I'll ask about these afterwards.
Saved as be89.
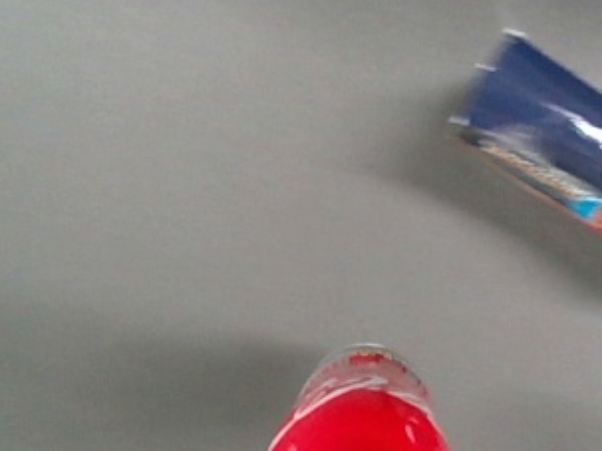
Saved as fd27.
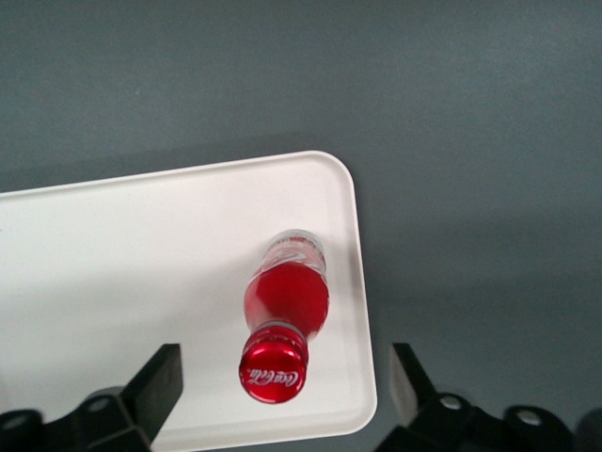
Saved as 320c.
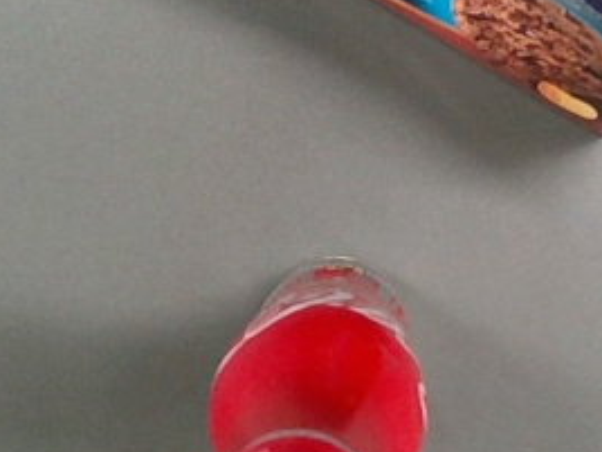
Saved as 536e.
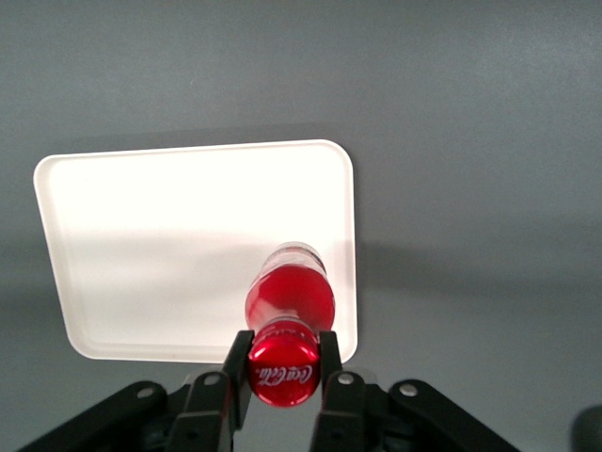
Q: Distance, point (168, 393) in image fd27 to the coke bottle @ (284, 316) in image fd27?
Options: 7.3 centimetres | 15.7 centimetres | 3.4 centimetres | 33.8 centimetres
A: 7.3 centimetres
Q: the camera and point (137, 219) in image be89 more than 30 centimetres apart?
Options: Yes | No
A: Yes
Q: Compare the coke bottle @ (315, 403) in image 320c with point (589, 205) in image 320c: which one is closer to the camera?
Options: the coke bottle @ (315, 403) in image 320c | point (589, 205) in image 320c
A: the coke bottle @ (315, 403) in image 320c
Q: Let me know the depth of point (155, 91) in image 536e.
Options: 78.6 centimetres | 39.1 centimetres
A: 39.1 centimetres
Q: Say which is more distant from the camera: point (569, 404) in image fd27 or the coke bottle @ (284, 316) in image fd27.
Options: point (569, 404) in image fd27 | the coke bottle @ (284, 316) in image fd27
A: point (569, 404) in image fd27
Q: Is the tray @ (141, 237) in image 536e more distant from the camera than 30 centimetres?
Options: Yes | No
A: Yes
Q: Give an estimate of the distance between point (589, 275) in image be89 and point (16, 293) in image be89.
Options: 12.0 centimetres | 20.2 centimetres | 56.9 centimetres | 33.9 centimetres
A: 33.9 centimetres
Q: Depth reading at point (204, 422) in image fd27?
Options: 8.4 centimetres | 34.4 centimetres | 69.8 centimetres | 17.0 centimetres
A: 34.4 centimetres
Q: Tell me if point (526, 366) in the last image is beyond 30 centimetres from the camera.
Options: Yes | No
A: Yes
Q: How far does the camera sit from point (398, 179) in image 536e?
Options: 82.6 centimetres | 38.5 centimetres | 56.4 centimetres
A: 38.5 centimetres
